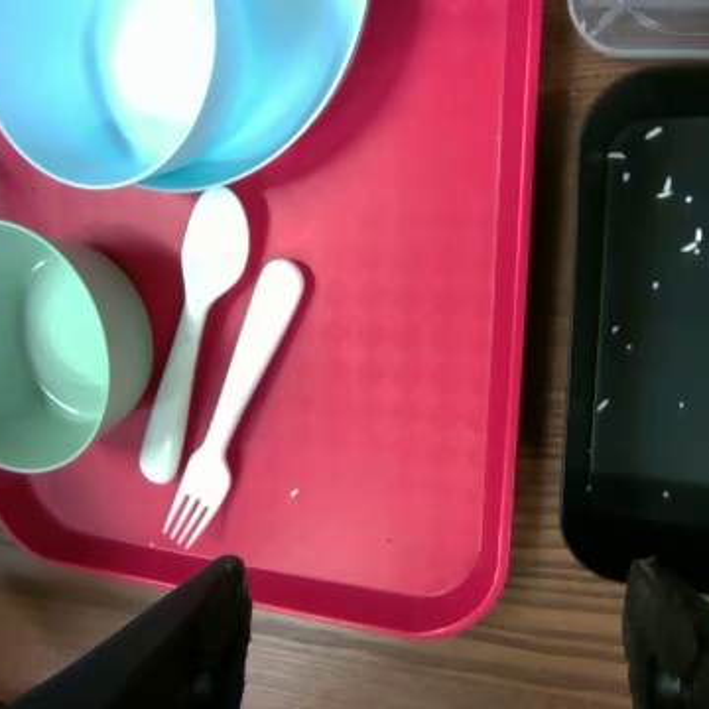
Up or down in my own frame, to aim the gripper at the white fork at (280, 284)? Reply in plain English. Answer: For pointing at the white fork at (280, 284), the required vertical shift in the tool frame is down.
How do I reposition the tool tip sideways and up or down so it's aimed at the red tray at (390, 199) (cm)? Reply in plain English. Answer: Along its own axes, the gripper should go toward the red tray at (390, 199) by 2 cm to the left and 2 cm up.
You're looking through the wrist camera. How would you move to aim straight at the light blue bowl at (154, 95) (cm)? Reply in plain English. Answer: The in-plane displacement between the gripper axis and the light blue bowl at (154, 95) amounts to 13 cm to the left and 6 cm up.
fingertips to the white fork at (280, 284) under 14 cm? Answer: No.
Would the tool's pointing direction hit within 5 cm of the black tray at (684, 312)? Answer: No.
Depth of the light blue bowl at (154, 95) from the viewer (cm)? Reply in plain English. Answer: Relative to the camera, the light blue bowl at (154, 95) sits at a depth of 29 cm.
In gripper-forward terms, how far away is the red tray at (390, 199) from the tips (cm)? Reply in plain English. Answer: The axial distance from the jaws to the red tray at (390, 199) is 21 cm.
